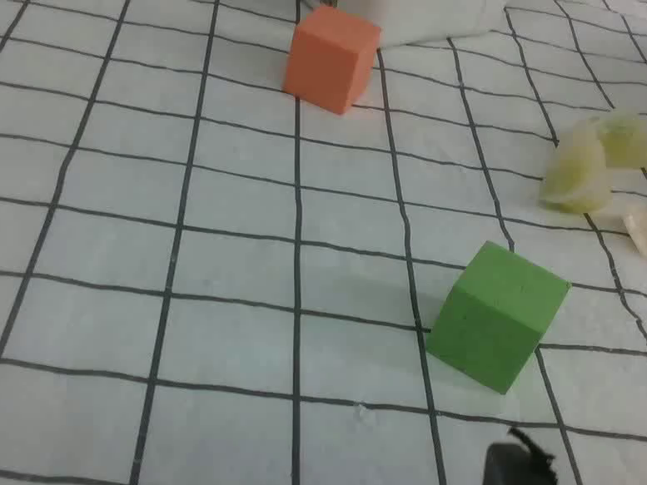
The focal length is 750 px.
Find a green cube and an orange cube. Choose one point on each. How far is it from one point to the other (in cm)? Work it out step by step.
Green cube: pixel (496, 315), depth ≈ 25.8 cm
Orange cube: pixel (332, 57), depth ≈ 37.2 cm
Offset across the image ≈ 13.7 cm
Depth offset = 37.2 - 25.8 = 11.4 cm
Straight-line distance = √(offset across the image² + depth offset²) = √(13.7² + 11.4²) = 17.8 cm
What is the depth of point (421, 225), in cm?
33.9
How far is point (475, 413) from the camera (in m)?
0.269
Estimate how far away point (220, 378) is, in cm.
25.6
